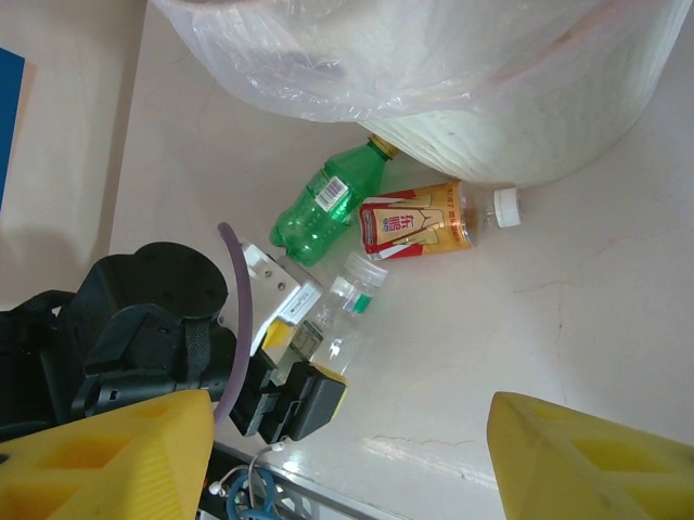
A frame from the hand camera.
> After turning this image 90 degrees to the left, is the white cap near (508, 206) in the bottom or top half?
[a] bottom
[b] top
b
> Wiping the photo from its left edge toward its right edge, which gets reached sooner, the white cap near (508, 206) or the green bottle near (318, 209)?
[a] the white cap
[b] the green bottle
b
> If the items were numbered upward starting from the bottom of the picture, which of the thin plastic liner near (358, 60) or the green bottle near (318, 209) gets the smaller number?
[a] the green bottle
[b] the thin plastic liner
a
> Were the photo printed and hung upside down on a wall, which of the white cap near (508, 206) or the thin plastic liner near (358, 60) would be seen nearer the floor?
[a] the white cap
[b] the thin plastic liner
b
